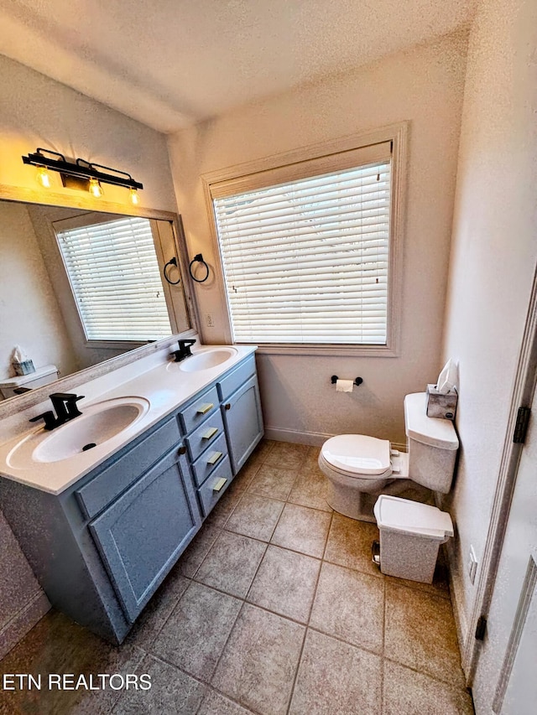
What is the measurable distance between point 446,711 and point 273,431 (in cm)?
170

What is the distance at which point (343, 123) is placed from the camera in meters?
1.58

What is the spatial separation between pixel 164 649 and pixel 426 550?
1196 millimetres

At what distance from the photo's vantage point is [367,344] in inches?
75.7

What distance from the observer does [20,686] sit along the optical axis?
43.1 inches

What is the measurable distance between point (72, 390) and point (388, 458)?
175cm

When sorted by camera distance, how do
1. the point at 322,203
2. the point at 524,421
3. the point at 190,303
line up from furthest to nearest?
the point at 190,303 → the point at 322,203 → the point at 524,421

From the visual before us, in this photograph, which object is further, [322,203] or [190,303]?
[190,303]

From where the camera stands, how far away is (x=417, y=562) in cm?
127

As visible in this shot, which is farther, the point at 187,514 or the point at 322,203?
the point at 322,203

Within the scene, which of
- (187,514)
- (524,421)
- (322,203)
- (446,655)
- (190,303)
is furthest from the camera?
(190,303)

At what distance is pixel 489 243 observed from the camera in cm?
95

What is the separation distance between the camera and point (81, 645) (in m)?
1.20

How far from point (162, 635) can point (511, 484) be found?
4.85 feet

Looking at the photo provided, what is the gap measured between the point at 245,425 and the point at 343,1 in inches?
86.5

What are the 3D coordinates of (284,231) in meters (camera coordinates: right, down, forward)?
(0.11, -0.86, 1.90)

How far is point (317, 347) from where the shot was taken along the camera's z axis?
80.2 inches

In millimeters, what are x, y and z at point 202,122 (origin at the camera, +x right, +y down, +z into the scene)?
(-442, -1577, 1860)

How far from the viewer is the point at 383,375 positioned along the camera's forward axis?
1938 millimetres

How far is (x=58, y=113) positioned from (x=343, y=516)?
2674 millimetres

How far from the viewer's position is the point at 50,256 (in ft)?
4.50

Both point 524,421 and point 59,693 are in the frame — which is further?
point 59,693

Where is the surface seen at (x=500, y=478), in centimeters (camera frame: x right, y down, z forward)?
(64, 33, 77)
